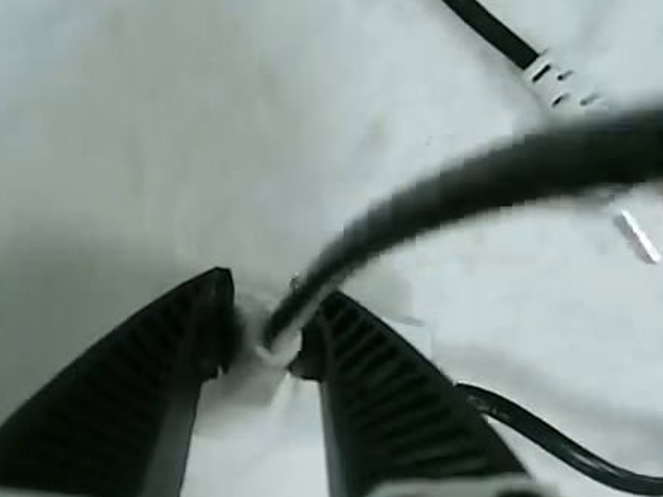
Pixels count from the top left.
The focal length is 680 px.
For this image, determine the depth of the point at (23, 420). Give it in cm. Round it.
9

depth of the point at (86, 223)
Give it in cm. Round it.
14

Looking at this photo, what's the depth of the point at (416, 472)? Give it in cm. Round it.
9

The point at (131, 476) or the point at (442, 320): which one is nearer the camera?
point at (131, 476)

From this vantage point, how far off is the point at (433, 452)? Give it in cm. Round it.
9

Q: distance between the point at (131, 476) and the point at (433, 452)? Give it in cm. Round it.
4

What's the camera's distance to the point at (32, 467)? Give it in cm. Round it.
8

So how far is the point at (23, 420) from the point at (442, 320)? Give it in cm. Round it.
9

